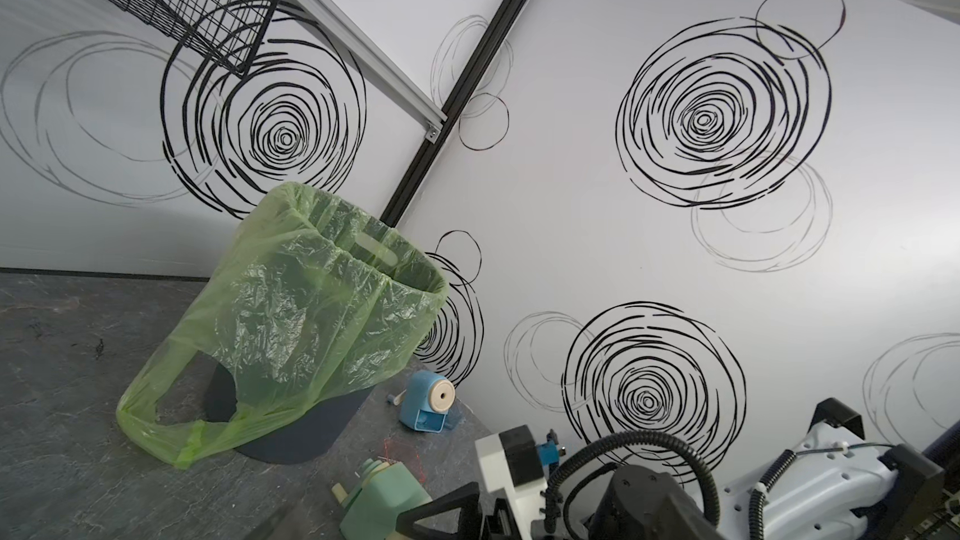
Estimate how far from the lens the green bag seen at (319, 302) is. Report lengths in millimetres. 320 millimetres
